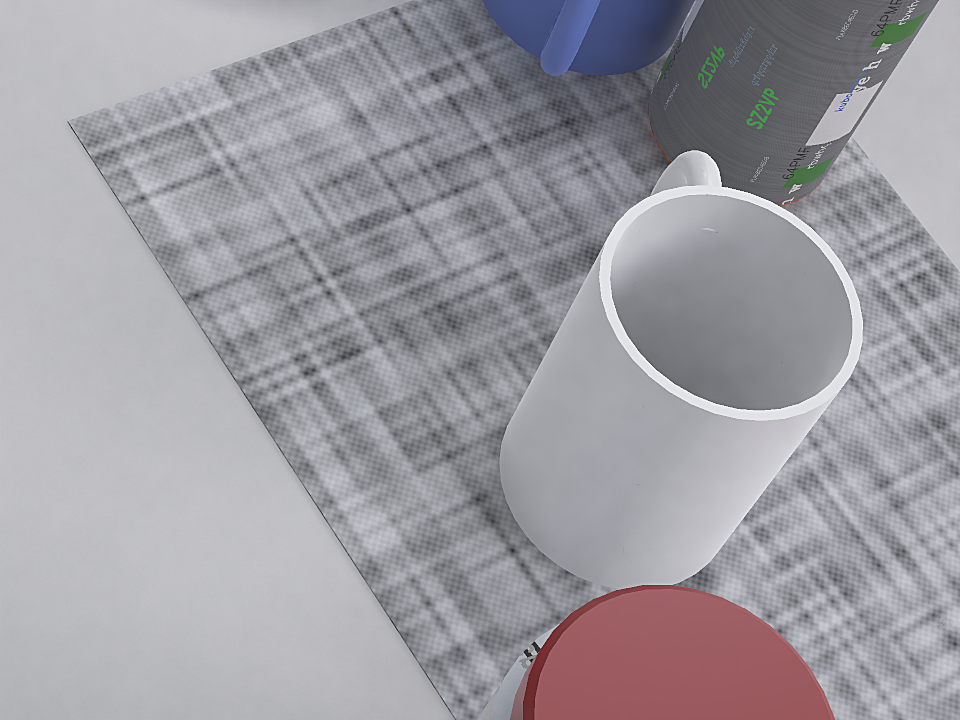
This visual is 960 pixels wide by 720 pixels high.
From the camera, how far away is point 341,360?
2.270ft

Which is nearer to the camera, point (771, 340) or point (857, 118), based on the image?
point (771, 340)

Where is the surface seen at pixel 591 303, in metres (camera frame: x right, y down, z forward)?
(0.030, -0.015, 0.609)

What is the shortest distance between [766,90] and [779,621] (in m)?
0.165

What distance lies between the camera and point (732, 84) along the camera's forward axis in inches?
28.32

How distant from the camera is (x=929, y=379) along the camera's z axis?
29.38 inches

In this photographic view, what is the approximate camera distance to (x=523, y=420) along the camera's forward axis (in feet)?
2.181

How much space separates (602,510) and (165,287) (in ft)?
0.499

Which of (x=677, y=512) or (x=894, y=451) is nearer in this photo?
(x=677, y=512)

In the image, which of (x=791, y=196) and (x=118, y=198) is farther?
(x=791, y=196)

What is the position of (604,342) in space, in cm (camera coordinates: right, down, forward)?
(3.3, -0.5, 60.2)

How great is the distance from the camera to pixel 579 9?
70.3cm

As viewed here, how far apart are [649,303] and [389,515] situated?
9.9 centimetres

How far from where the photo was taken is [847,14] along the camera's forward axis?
678 millimetres

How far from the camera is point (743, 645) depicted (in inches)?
19.74

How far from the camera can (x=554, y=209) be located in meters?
0.743

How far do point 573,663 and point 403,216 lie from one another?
0.266m

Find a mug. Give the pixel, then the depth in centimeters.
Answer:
(718, 334), 67.9 centimeters
